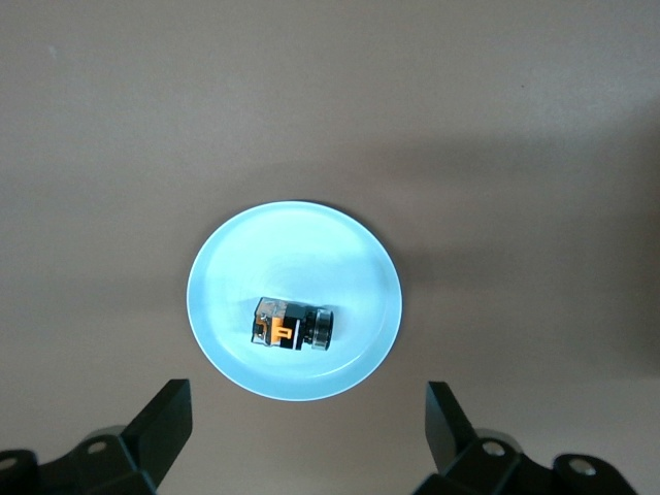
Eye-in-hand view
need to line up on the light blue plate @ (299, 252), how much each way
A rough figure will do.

left by 19 mm, up by 46 mm

